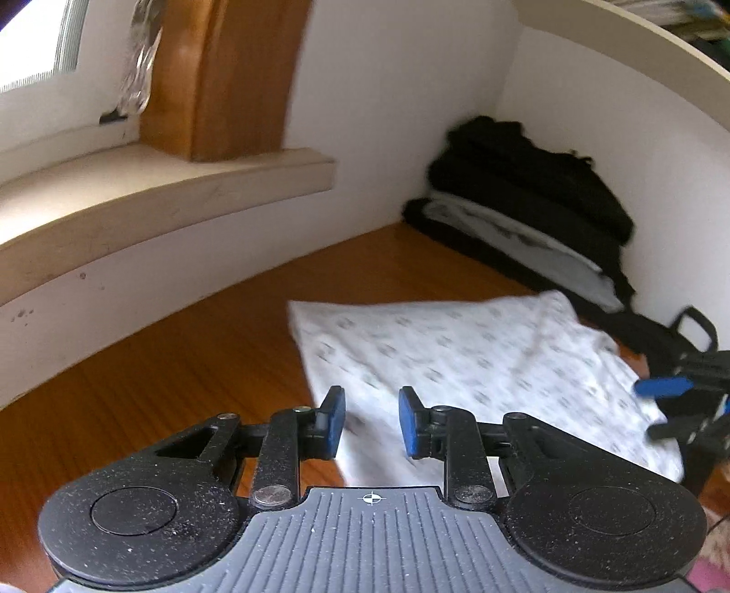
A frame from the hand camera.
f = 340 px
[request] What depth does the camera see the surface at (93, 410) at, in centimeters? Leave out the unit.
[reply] 14.6
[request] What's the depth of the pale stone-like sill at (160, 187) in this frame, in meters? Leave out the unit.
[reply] 0.138
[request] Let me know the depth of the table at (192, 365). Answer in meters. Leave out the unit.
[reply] 0.197
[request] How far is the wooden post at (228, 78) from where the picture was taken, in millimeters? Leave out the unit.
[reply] 155
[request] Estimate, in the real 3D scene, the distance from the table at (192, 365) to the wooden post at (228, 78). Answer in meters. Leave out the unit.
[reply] 0.182
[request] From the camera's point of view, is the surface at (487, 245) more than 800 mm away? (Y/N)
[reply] N.
